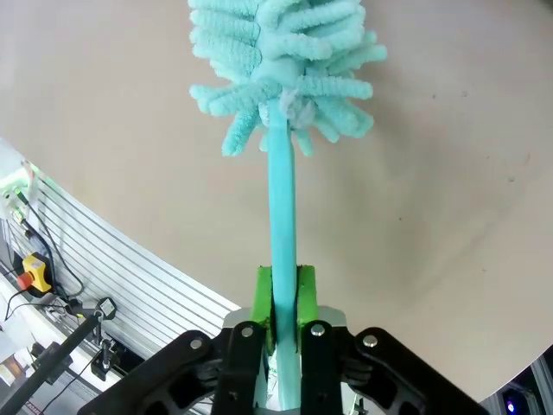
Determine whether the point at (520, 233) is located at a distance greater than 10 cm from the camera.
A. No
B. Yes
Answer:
B
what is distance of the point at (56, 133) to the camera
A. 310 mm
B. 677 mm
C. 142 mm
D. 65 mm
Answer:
A
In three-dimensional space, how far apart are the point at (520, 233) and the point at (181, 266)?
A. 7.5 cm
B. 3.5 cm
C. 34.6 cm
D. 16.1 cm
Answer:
C
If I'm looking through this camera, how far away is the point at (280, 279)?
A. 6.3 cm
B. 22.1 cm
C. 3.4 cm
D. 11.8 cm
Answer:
D
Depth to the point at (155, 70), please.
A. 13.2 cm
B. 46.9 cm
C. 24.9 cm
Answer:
C
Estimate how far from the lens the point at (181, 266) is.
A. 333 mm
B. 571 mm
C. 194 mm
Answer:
A
